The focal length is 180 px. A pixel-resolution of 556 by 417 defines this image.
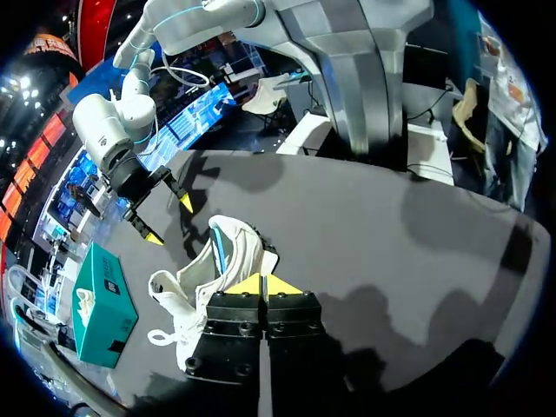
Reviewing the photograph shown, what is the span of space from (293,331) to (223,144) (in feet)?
8.968

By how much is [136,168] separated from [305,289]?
1.090 ft

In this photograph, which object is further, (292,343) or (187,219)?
(187,219)

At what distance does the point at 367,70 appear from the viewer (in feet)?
1.260

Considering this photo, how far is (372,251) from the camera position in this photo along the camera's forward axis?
0.253 meters

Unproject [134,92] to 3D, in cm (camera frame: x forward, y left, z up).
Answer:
(31.0, 36.7, 30.7)

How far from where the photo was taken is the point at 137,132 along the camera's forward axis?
334 mm

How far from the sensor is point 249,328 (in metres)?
0.069

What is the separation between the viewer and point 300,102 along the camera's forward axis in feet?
3.430

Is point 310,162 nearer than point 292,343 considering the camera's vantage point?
No

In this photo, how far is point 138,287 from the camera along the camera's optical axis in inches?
16.01

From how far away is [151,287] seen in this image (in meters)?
0.167

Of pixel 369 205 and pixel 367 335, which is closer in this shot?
pixel 367 335

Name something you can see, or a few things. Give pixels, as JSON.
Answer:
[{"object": "sneaker", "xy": [192, 291]}]

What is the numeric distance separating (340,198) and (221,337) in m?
0.319

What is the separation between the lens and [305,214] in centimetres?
34.7

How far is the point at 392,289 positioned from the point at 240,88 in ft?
13.796

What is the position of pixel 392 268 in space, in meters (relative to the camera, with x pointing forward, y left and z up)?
(0.222, -0.180, -0.091)
